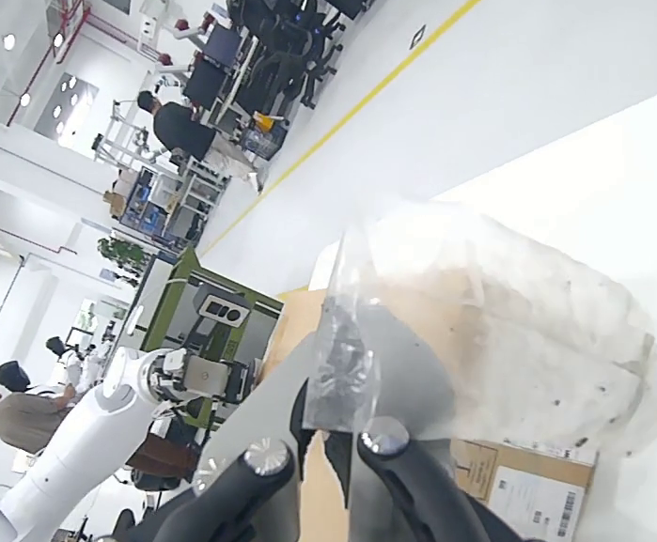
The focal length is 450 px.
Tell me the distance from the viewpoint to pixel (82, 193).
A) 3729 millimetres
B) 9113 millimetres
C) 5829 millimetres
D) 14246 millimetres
C
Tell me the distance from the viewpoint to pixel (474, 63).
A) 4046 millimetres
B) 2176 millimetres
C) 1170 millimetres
B
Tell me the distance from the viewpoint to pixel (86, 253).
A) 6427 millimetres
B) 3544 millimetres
A
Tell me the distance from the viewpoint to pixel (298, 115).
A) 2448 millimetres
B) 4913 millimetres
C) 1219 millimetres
B
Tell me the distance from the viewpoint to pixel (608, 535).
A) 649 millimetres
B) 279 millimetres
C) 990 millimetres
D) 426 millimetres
B
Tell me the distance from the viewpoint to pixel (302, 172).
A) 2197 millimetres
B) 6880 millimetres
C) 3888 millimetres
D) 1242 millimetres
C
